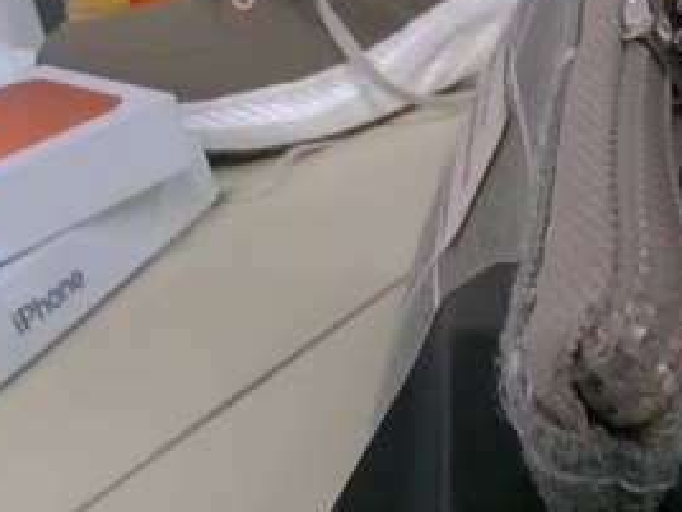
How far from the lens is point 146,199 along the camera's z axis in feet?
1.13

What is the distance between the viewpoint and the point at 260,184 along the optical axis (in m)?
0.39

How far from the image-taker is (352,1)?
40.6 centimetres

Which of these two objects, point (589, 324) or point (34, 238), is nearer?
point (589, 324)

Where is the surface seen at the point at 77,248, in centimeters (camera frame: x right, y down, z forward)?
(-8.1, -0.3, 32.4)

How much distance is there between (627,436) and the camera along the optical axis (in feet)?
0.20

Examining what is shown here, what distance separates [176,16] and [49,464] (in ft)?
0.71

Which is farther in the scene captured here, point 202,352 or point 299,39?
point 299,39

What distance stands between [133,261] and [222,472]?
0.389ft

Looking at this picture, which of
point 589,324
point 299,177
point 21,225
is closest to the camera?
point 589,324

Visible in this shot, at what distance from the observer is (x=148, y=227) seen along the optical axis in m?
0.35

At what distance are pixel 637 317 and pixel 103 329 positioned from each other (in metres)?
0.28

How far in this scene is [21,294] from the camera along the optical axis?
308 millimetres

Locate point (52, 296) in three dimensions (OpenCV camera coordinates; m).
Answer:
(-0.086, 0.012, 0.317)

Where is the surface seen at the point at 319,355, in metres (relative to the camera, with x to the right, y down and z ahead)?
(-0.005, 0.027, 0.277)

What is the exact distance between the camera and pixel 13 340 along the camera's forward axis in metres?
0.31

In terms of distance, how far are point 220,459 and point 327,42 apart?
0.674ft

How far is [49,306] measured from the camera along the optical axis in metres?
0.32

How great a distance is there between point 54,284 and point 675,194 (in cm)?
27.3

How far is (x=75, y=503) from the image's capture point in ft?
0.81

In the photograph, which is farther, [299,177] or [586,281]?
[299,177]

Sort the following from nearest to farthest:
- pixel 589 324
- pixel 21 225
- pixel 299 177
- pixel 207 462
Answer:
pixel 589 324
pixel 207 462
pixel 21 225
pixel 299 177
